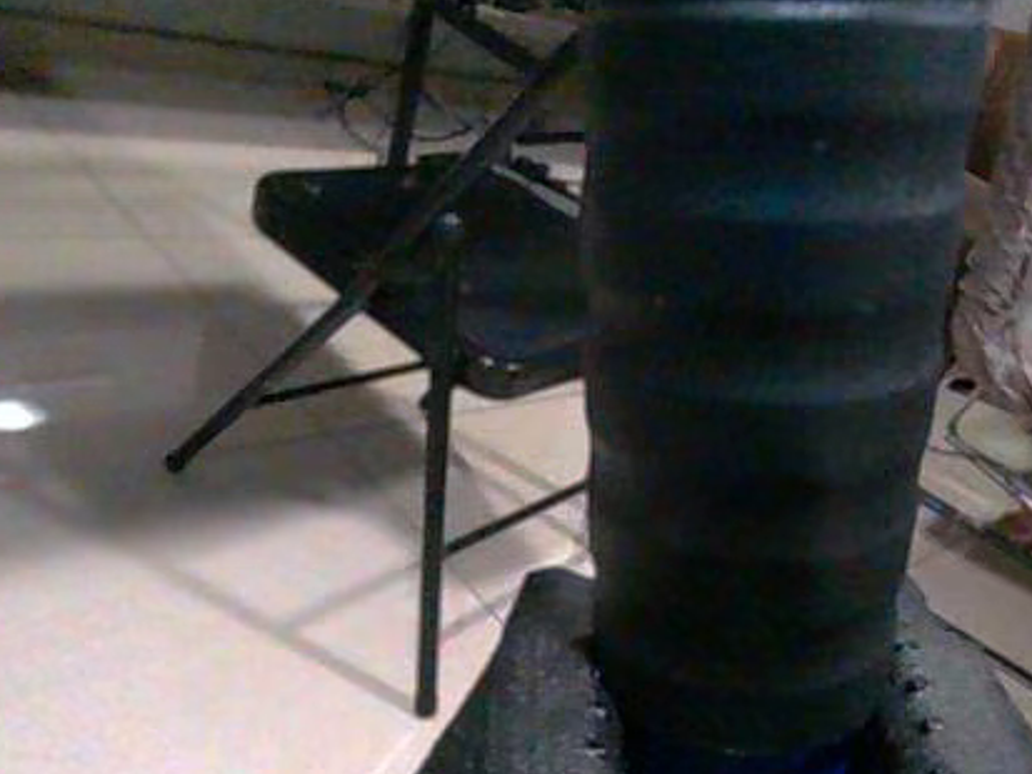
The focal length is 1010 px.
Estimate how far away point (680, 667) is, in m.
0.066
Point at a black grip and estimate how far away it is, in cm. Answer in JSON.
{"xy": [785, 78], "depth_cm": 5.4}
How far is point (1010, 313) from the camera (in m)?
1.245
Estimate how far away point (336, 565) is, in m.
1.071
